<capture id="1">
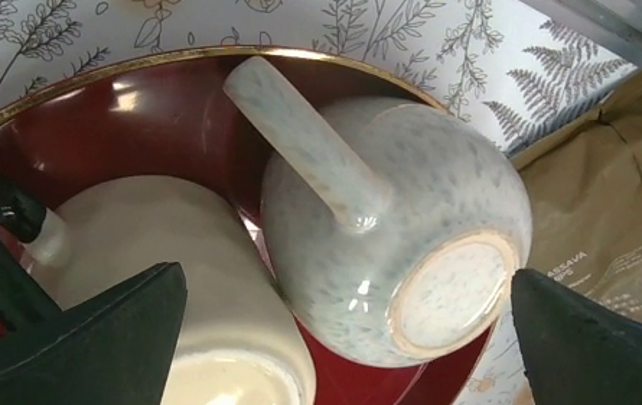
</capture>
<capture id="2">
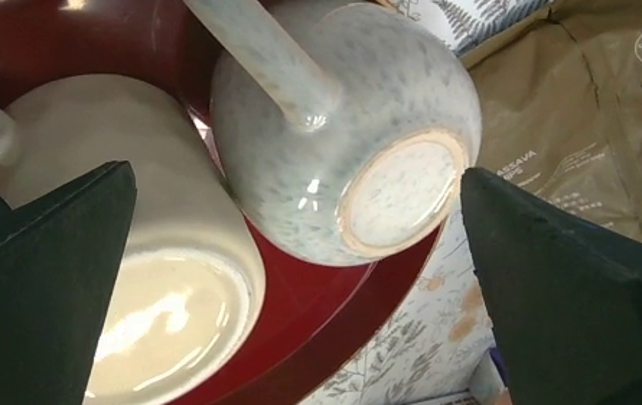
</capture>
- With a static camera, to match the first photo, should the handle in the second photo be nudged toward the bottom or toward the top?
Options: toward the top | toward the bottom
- toward the bottom
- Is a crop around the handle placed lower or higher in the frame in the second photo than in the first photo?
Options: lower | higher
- higher
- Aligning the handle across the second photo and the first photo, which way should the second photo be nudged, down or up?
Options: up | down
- down
